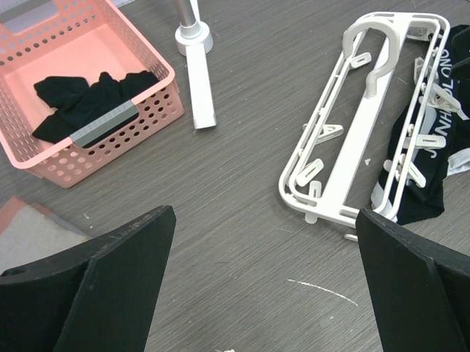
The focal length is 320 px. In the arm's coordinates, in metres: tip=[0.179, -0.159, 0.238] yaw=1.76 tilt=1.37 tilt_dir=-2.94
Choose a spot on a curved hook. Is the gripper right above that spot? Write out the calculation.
Curved hook: at (377, 23)
Where the gripper would land: (274, 291)
Offset right in the picture ≈ 0.126 m
Offset up in the picture ≈ 0.278 m
Picture right, in the arm's axes = (cos(yaw), sin(yaw)) = (cos(1.76), sin(1.76)) = (-0.188, 0.982)
Picture up, in the arm's axes = (-sin(yaw), cos(yaw)) = (-0.982, -0.188)
Move = offset right × picture right + offset up × picture up = 0.126 × (-0.188, 0.982) + 0.278 × (-0.982, -0.188) = (-0.297, 0.071) m
New position = tip + move = (0.179, -0.159) + (-0.297, 0.071) = (-0.118, -0.088) m
Distance to move = √((-0.297)² + 0.071²) = 0.305 m
Lined up (within 0.02 m)? 0.305 ≥ 0.02, so no
